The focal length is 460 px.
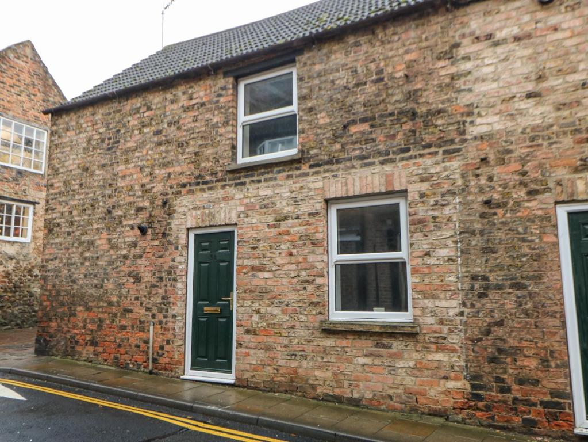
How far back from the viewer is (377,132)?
6359mm

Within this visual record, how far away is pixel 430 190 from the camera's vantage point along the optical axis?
5883 mm

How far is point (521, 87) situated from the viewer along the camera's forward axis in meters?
5.54

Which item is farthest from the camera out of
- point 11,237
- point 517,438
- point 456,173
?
point 11,237

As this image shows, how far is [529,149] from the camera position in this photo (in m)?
5.39

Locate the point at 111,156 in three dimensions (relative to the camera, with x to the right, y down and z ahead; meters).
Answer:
(-3.58, -1.27, 8.93)

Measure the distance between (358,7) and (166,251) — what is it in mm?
5410

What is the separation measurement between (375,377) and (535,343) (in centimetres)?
194

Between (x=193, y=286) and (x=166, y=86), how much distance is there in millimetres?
3716

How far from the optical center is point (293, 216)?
6816 millimetres

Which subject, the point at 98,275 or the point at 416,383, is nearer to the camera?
the point at 416,383

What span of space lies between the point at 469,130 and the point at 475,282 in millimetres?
1889

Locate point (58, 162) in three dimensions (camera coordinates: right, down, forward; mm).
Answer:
(-4991, -1239, 9680)

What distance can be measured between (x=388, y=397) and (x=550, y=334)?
2.04 metres

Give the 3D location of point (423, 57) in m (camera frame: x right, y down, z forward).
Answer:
(1.76, -2.21, 6.18)

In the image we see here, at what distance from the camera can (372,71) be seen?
654cm

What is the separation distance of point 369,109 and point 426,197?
1543mm

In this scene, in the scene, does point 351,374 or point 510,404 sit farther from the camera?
point 351,374

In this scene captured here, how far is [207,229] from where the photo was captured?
778 centimetres

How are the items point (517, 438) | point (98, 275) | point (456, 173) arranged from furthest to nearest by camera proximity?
point (98, 275)
point (456, 173)
point (517, 438)

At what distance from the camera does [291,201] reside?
6.88m

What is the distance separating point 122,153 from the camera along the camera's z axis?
8789mm

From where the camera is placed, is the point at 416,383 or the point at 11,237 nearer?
the point at 416,383
